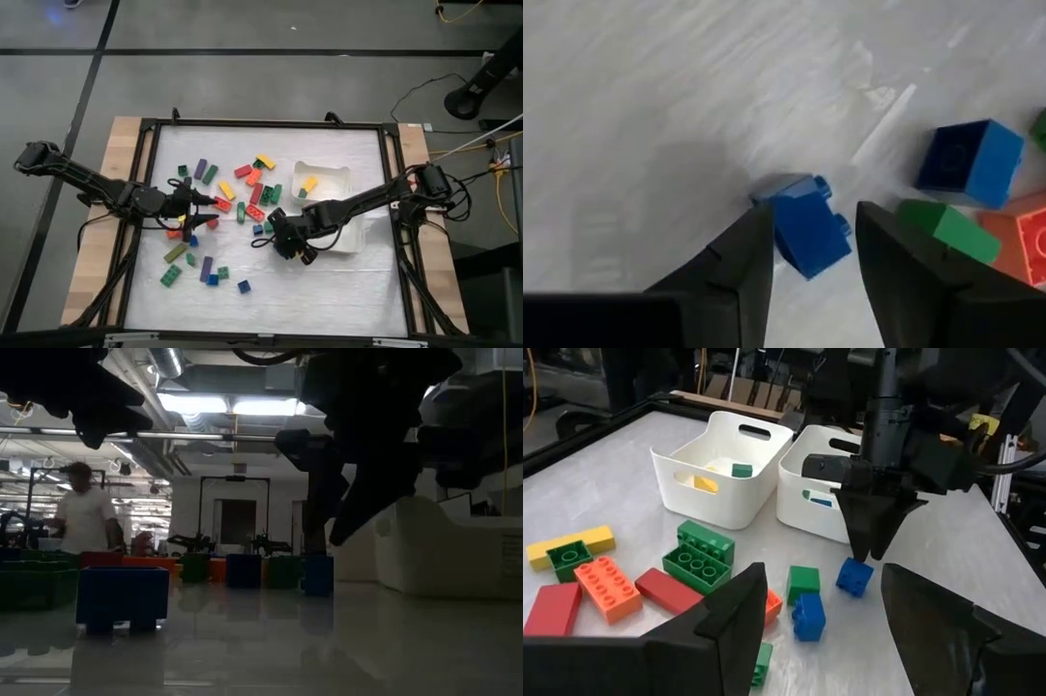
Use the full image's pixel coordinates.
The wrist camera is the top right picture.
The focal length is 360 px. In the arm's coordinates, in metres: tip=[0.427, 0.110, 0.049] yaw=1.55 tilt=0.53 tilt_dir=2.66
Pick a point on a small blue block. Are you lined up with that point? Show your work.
Small blue block: pixel (802, 224)
Spot straight below the gripper: (794, 218)
Error right in the image: about 0.003 m
Error up in the image: about -0.002 m
Image right, in the arm's axes = (cos(yaw), sin(yaw)) = (cos(1.55), sin(1.55)) = (0.021, 1.000)
Image up, in the arm's axes = (-sin(yaw), cos(yaw)) = (-1.000, 0.021)
Move = error right * image right + error up * image up = 0.003 * (0.021, 1.000) + (-0.002) * (-1.000, 0.021) = (0.002, 0.003) m
New position = tip + move = (0.427, 0.110) + (0.002, 0.003) = (0.429, 0.113) m
Distance to move = sqrt(0.002^2 + 0.003^2) = 0.004 m
Lined up (within 0.02 m)? 0.004 < 0.02, so yes
